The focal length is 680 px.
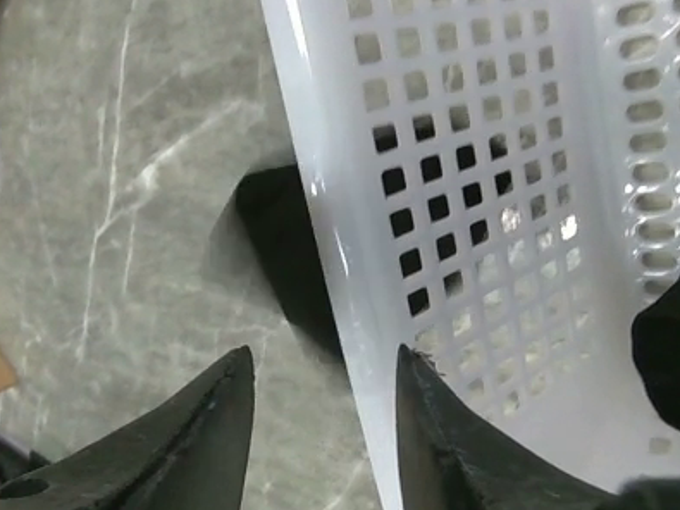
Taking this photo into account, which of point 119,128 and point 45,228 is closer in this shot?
point 119,128

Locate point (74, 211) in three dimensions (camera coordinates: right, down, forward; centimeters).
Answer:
(-15.8, -2.6, 40.5)

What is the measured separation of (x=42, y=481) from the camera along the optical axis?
0.077m

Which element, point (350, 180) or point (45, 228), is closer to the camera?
point (350, 180)

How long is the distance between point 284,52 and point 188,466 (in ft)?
0.298

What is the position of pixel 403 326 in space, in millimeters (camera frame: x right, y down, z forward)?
(15, 17, 159)

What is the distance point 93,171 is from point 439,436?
335 mm

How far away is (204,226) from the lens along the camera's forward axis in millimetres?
344

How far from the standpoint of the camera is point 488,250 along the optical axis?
0.181m

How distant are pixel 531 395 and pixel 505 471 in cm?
11.9

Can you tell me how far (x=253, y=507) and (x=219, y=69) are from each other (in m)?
0.247

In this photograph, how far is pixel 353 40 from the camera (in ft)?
0.484

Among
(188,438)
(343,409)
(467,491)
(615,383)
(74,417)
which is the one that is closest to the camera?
(467,491)

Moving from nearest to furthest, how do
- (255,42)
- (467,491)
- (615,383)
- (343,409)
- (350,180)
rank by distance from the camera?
(467,491), (350,180), (615,383), (255,42), (343,409)

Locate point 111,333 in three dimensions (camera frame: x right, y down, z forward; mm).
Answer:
(-144, 49, 423)

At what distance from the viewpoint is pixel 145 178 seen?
35.9 cm

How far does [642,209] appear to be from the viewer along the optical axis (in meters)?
0.212

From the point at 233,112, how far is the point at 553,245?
16.8cm

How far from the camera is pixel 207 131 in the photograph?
0.323m

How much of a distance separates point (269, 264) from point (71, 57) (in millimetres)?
162

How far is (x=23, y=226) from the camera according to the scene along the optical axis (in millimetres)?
445

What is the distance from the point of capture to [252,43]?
0.292m

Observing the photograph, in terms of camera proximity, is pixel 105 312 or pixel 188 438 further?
pixel 105 312
